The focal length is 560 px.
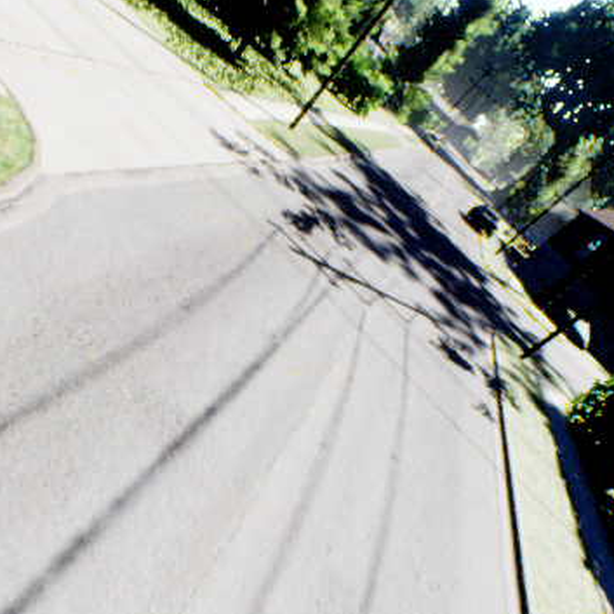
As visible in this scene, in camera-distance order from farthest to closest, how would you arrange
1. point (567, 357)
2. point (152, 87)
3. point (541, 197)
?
point (541, 197), point (567, 357), point (152, 87)

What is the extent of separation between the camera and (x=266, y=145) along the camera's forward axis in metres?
17.6

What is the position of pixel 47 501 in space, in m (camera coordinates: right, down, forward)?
(-2.05, 1.54, 4.00)

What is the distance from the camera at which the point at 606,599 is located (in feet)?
35.3

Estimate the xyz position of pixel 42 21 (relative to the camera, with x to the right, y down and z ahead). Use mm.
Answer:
(-5545, -5884, 11632)

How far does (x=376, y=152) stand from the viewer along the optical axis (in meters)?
35.6

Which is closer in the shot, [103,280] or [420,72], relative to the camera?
[103,280]

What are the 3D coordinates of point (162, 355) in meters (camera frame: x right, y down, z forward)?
(-1.74, 0.59, 6.44)

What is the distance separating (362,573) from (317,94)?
18.1 metres

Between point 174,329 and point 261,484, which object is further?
point 174,329

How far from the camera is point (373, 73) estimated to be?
42966mm

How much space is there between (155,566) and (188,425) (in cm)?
181

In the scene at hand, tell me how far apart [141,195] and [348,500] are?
5752mm

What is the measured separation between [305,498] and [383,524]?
1.45 metres

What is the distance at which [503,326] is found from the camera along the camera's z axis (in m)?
24.3

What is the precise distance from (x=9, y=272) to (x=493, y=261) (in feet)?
115

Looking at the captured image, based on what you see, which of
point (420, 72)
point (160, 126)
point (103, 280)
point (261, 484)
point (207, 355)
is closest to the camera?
point (261, 484)

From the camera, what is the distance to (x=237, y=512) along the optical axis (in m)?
5.47

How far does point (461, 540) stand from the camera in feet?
28.2

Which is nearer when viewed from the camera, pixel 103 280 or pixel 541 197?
pixel 103 280

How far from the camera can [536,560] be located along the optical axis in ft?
31.9

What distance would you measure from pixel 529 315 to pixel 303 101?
53.9 ft

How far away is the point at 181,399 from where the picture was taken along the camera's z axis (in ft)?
20.1
